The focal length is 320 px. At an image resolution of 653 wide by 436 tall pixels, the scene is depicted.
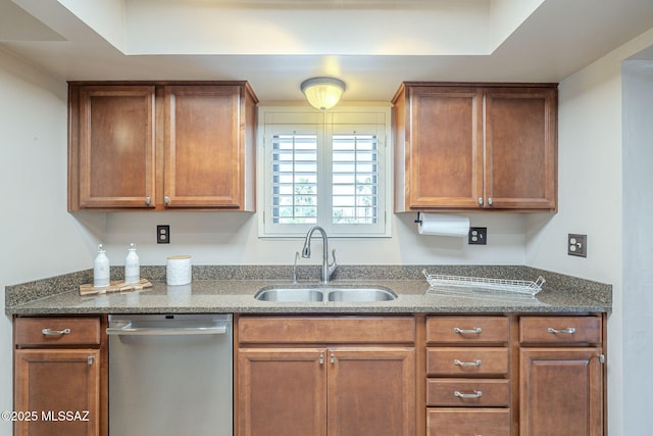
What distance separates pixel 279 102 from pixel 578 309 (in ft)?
6.42

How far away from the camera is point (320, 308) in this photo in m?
1.48

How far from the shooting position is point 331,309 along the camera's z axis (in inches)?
58.4

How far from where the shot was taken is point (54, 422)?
57.4 inches

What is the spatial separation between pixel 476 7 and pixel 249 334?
5.98 ft

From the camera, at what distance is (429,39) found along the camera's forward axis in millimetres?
1491

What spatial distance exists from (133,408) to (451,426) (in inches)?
57.2

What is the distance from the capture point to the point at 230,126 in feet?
5.86

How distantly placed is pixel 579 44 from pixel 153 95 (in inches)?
82.1

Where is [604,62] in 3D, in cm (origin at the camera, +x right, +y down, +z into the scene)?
(130, -72, 151)

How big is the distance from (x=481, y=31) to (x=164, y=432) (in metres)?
2.34

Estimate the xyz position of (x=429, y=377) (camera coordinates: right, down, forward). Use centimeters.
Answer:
(47, 73, 150)

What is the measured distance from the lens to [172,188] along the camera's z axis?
179cm

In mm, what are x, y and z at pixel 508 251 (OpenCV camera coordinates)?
(1178, 218, 2096)

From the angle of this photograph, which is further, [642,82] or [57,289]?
[57,289]

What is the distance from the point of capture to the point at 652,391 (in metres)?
1.43

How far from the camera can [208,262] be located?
2.08m

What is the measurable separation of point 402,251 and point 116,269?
1.82 metres

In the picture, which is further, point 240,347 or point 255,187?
point 255,187

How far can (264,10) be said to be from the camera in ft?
4.82
